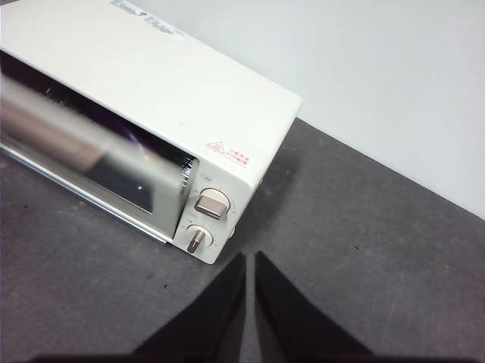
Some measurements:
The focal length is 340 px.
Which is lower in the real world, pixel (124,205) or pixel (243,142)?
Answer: It's pixel (124,205).
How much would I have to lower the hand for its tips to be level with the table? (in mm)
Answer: The drop is 341 millimetres.
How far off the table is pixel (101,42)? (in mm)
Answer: It's 206 millimetres up.
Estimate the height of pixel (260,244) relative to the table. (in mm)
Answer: It's 0 millimetres up.
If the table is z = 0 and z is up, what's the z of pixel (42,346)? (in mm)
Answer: Its height is 0 millimetres.
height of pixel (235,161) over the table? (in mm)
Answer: It's 204 millimetres up.
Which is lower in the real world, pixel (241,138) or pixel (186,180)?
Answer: Pixel (186,180) is lower.
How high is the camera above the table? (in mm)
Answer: The camera is at 446 millimetres.
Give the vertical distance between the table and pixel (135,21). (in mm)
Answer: Its height is 205 millimetres.
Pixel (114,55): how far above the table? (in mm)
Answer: It's 206 millimetres up.
